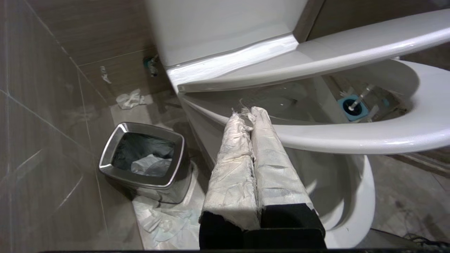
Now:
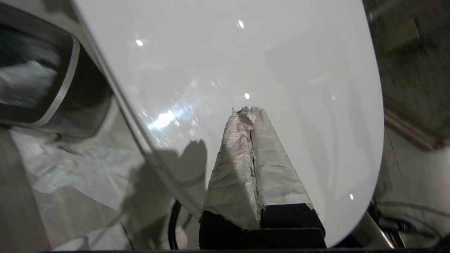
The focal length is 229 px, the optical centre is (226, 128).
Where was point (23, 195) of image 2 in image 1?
[139, 247]
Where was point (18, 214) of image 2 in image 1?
out of view
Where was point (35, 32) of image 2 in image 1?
[160, 136]
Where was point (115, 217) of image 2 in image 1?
out of view
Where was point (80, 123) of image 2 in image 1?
[178, 189]
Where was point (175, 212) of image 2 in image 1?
out of view
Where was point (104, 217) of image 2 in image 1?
out of view
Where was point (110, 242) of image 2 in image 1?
out of view
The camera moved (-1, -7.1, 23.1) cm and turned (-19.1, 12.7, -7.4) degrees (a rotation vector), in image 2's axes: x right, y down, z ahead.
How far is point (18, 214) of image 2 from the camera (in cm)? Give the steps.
In image 1: out of view, so can't triangulate
Depth by eye ~ 53.4 cm
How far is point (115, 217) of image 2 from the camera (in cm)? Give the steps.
In image 1: out of view, so can't triangulate
Depth by eye ~ 68.6 cm
